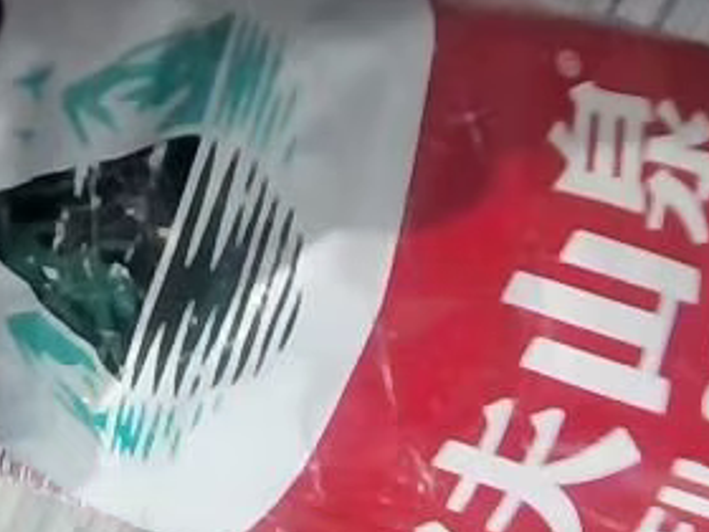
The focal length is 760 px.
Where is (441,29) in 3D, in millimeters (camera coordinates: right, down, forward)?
(8, -23, 78)

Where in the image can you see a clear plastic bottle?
(505, 338)

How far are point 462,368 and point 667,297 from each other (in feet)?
0.061

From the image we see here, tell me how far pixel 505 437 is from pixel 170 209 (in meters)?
0.038

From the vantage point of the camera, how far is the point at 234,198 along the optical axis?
0.073m

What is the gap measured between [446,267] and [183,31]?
3.3 centimetres

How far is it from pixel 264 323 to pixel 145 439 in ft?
0.064

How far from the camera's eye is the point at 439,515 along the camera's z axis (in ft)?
0.273

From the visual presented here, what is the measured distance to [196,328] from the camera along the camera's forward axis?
75 mm

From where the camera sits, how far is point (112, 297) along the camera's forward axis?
73mm

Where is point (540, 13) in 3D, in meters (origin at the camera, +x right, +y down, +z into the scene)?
(0.018, -0.026, 0.085)

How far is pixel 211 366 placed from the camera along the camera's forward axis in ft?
0.251

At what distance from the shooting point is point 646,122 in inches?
3.22

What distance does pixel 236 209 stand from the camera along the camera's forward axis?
2.87 inches

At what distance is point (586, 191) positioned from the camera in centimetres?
7.9
